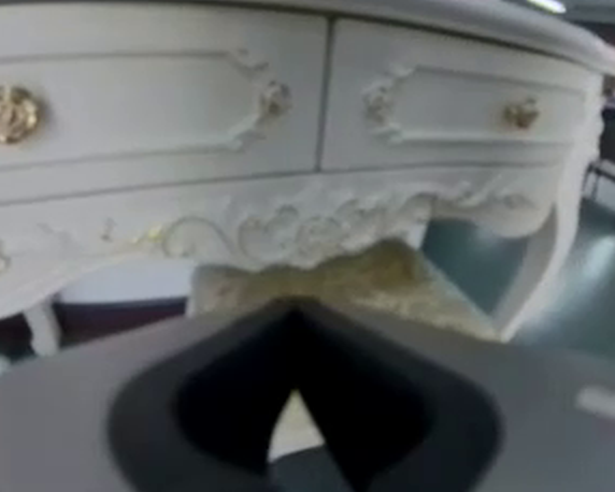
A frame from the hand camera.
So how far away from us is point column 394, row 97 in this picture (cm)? about 23.1 cm
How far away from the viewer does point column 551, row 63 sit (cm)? about 25.0 cm
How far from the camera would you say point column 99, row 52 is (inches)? about 5.4 in
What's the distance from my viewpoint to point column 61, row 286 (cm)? about 20.8 cm
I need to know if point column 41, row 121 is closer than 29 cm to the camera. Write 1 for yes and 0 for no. 1
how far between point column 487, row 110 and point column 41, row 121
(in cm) about 35.0 cm
